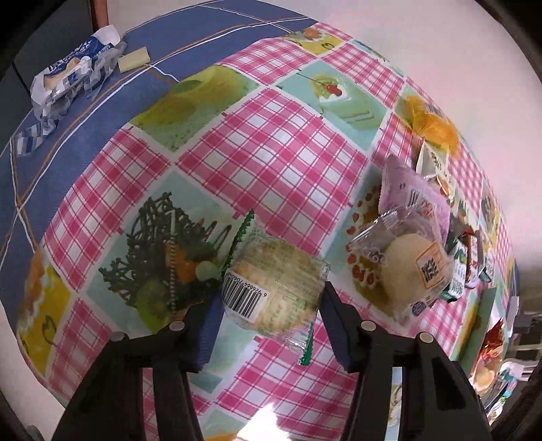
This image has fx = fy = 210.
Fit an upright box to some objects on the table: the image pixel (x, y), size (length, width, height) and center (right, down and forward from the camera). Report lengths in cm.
round bread in plastic: [401, 279], [5.7, 3.0, 4.4], [9.9, 4.0, 13.4] cm

